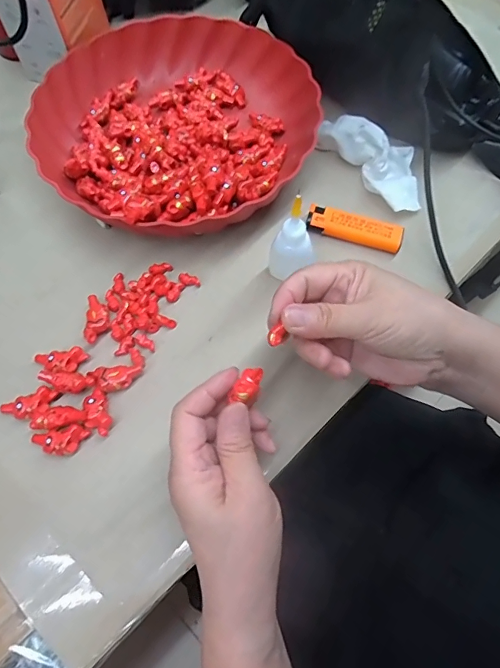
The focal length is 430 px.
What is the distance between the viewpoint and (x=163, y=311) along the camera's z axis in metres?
0.341

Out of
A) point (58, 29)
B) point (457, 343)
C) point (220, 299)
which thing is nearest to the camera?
point (457, 343)

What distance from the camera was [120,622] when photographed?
261 millimetres

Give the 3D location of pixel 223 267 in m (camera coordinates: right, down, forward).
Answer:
(-0.022, -0.055, 0.358)

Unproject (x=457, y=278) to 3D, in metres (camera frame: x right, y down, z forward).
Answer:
(0.171, -0.046, 0.354)

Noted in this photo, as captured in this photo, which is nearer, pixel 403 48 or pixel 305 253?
pixel 305 253

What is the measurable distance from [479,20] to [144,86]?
39.1 cm

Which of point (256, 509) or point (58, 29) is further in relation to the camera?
point (58, 29)

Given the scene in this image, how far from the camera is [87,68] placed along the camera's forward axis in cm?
41.3

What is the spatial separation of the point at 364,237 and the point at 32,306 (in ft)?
0.907

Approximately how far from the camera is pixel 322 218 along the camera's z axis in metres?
0.360

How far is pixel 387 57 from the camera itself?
351 mm

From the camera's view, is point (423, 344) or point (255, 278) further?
point (255, 278)

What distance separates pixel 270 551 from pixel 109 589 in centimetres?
11.2

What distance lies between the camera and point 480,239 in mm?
373

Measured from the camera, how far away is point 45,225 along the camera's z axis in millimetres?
374

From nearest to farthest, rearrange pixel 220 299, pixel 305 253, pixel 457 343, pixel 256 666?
pixel 256 666 → pixel 457 343 → pixel 305 253 → pixel 220 299

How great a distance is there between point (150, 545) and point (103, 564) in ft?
0.098

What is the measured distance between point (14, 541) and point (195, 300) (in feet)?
0.666

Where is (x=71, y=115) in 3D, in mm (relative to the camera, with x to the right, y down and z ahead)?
(-169, -206, 406)

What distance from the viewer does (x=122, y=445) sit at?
299 mm

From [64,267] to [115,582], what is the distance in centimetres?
23.9

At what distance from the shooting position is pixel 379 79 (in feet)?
1.159
